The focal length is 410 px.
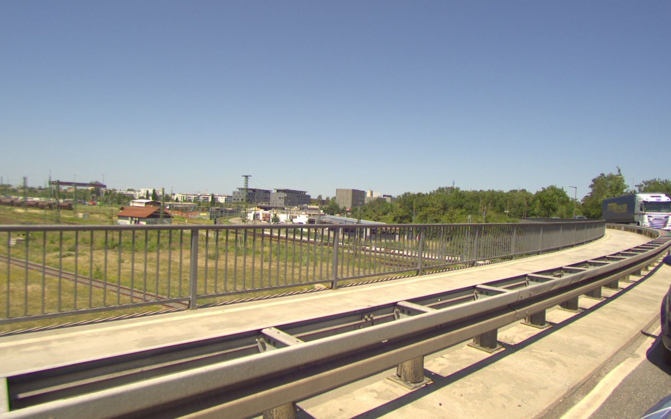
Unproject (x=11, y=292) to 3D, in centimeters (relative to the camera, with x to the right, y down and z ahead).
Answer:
(-3074, 752, 3766)

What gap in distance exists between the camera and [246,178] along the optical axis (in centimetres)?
7565

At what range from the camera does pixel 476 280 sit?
7821 mm

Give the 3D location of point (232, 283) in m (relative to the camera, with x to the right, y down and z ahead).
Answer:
(-12.03, 8.24, 47.40)

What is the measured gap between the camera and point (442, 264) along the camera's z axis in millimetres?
8655

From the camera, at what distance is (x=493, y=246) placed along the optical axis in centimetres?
1049

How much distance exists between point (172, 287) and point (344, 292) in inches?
731

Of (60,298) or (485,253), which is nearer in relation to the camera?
(485,253)

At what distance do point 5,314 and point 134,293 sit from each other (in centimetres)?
1195

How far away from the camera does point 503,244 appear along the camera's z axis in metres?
11.0

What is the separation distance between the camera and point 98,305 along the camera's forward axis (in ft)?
113

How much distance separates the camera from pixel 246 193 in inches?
2980

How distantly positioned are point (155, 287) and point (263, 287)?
38.1 feet

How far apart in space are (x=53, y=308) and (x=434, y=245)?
36197mm

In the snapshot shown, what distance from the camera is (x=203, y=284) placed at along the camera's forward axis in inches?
1754

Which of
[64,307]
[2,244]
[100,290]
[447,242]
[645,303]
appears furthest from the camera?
[2,244]

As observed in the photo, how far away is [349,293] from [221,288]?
13771mm

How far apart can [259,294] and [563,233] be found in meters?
32.0

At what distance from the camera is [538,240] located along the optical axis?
1296 centimetres

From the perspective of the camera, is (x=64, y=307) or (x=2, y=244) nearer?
(x=64, y=307)

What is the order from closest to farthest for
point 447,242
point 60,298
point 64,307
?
point 447,242
point 64,307
point 60,298

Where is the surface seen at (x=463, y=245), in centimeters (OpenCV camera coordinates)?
(286, 79, 938)

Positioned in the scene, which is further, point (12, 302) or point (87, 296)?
point (87, 296)
